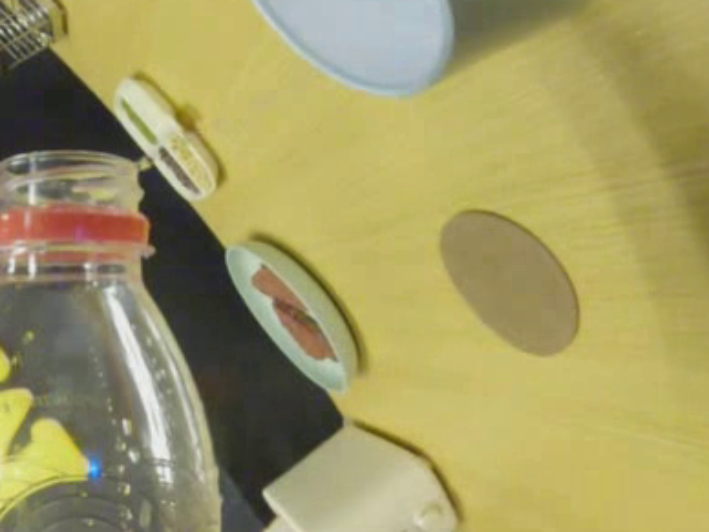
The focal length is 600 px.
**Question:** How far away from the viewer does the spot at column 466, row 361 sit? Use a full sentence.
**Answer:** The camera sees the spot at column 466, row 361 at a depth of 0.419 meters.

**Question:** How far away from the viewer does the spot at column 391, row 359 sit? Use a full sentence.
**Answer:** The camera sees the spot at column 391, row 359 at a depth of 0.563 meters.

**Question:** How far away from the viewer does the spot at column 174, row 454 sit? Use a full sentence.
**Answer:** The camera sees the spot at column 174, row 454 at a depth of 0.092 meters.

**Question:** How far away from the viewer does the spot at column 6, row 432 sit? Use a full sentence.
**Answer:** The camera sees the spot at column 6, row 432 at a depth of 0.077 meters.

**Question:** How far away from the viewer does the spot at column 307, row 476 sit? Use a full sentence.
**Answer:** The camera sees the spot at column 307, row 476 at a depth of 0.643 meters.

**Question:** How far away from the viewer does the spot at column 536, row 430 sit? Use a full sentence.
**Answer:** The camera sees the spot at column 536, row 430 at a depth of 0.378 meters.

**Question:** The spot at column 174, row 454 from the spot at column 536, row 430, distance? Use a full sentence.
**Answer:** Going straight from the spot at column 174, row 454 to the spot at column 536, row 430 covers 0.336 meters.

